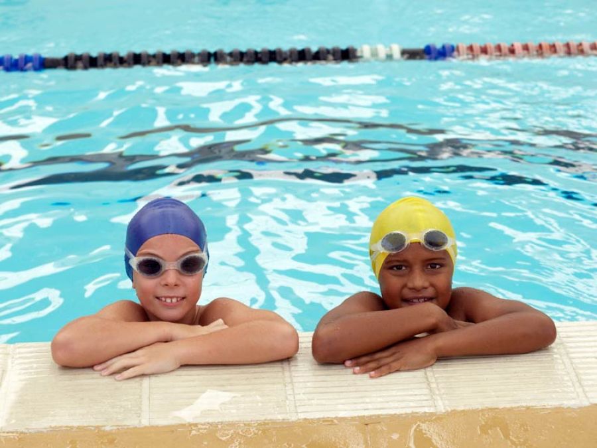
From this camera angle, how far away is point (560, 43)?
10227mm

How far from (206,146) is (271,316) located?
4414 millimetres

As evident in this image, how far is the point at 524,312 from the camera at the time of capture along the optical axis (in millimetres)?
3268

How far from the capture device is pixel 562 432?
2.76 metres

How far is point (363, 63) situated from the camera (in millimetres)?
10000

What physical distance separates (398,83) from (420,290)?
6.11 meters

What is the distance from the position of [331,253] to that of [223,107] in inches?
129

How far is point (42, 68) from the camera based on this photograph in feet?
32.1

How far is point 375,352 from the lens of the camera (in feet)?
10.6

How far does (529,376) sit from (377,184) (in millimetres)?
3774

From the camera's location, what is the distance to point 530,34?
435 inches

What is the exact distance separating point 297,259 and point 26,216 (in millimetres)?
2100

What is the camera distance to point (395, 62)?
10.1 metres

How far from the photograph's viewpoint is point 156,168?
23.1 feet

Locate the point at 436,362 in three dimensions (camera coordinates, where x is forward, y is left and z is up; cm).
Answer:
(319, -52, -52)

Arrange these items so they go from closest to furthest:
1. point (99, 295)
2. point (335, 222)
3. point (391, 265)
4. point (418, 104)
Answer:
point (391, 265) → point (99, 295) → point (335, 222) → point (418, 104)

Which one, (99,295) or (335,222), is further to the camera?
(335,222)

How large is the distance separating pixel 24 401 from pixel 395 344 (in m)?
1.37

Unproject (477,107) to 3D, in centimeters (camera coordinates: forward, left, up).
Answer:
(852, -180, 117)

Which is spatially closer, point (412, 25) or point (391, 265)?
point (391, 265)

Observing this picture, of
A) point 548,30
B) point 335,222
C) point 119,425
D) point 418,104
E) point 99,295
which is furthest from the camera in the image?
point 548,30

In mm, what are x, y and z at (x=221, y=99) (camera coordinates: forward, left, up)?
(8797, 797, 1291)

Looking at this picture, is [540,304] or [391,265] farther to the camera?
[540,304]
